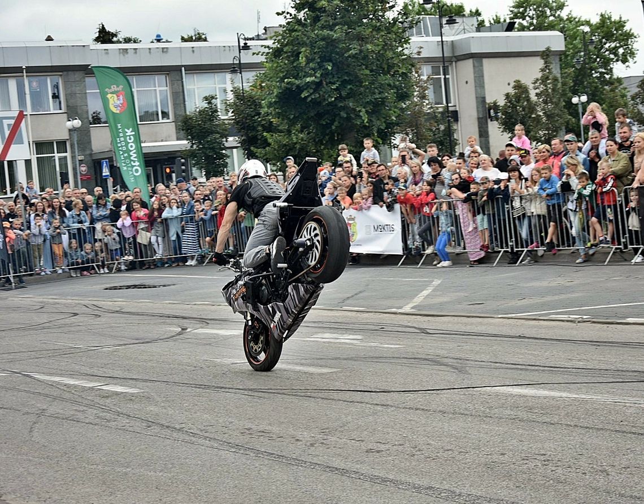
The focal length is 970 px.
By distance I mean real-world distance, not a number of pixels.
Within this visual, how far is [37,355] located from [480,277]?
7983 mm

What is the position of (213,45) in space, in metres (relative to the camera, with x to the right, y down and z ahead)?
(-6.88, -13.06, 61.44)

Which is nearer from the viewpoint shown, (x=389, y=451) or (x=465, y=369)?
(x=389, y=451)

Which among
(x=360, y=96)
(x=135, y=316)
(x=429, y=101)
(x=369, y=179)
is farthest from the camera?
(x=429, y=101)

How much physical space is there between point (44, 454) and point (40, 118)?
51.8 metres

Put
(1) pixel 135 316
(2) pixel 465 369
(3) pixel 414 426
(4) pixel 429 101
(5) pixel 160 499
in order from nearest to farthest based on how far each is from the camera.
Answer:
(5) pixel 160 499 → (3) pixel 414 426 → (2) pixel 465 369 → (1) pixel 135 316 → (4) pixel 429 101

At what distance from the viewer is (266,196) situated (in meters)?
8.99

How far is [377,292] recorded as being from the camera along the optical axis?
51.7ft

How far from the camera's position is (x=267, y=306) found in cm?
878

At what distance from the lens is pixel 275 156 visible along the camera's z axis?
128 feet

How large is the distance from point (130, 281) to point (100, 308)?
582 cm

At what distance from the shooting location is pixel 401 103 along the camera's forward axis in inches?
1406

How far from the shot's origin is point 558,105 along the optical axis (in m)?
56.0

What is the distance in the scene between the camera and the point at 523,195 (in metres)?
17.5

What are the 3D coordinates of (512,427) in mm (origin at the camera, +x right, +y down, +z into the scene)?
(1154, 1062, 5883)

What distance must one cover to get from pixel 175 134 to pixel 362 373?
177 feet

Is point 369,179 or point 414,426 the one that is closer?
point 414,426

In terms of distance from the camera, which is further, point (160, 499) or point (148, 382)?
point (148, 382)

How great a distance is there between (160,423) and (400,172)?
46.2 feet

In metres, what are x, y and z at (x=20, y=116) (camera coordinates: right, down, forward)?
(-7.28, -3.28, 23.48)

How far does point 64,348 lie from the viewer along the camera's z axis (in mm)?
11336

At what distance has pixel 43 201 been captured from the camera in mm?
25734

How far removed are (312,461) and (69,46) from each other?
5331cm
